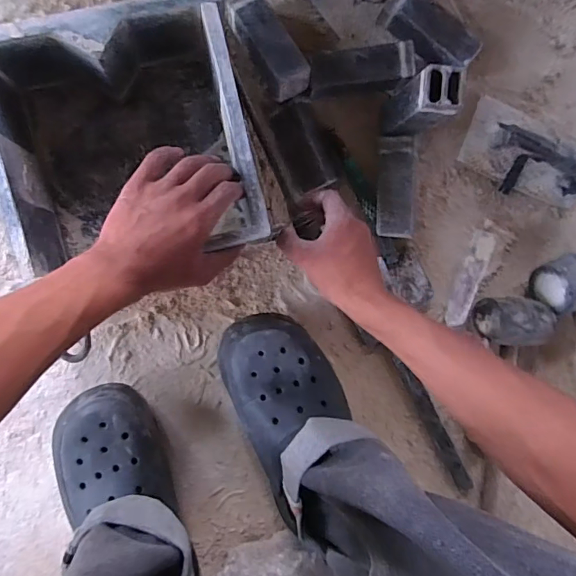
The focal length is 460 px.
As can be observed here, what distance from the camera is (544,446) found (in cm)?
31.2

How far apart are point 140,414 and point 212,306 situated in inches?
5.75

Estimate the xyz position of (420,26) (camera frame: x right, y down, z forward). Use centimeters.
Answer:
(14.6, -29.2, 52.9)

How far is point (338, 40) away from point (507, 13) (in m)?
0.216

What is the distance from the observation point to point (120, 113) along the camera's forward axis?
0.515 m

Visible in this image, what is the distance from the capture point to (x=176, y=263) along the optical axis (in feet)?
1.262

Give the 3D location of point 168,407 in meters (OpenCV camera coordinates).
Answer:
(-0.145, 0.142, 0.544)

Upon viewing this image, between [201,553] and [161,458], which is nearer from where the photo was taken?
[161,458]

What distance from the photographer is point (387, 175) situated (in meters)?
0.557

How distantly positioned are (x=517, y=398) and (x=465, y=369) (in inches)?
1.54

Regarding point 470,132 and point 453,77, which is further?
point 470,132

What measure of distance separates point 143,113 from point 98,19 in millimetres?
127

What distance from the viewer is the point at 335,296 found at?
42.2 cm

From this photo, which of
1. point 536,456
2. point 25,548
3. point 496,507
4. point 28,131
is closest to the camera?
point 536,456

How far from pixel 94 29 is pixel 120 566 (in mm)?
425

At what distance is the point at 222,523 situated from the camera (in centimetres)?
55.7

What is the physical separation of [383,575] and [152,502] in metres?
0.232

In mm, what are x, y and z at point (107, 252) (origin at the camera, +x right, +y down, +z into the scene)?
(-146, -28, 364)

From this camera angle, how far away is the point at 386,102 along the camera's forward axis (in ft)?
1.870

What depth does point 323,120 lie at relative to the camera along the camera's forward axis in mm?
574

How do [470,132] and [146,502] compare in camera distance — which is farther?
[470,132]

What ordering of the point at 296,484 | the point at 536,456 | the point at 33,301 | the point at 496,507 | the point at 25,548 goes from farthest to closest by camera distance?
1. the point at 496,507
2. the point at 25,548
3. the point at 296,484
4. the point at 536,456
5. the point at 33,301

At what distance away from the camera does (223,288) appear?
1.804 ft
